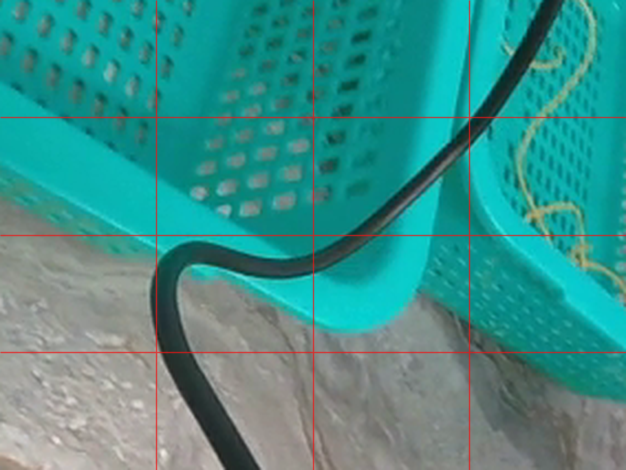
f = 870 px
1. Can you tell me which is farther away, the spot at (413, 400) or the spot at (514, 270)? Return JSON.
{"estimate": "spot at (413, 400)"}
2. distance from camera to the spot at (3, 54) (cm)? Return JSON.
{"estimate_cm": 28.8}
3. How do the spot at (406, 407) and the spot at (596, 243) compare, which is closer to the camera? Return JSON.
{"estimate": "spot at (406, 407)"}
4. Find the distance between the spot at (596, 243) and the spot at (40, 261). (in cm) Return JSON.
{"estimate_cm": 33.6}
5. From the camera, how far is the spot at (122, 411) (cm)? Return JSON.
{"estimate_cm": 28.6}
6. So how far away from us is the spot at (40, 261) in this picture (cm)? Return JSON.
{"estimate_cm": 27.9}
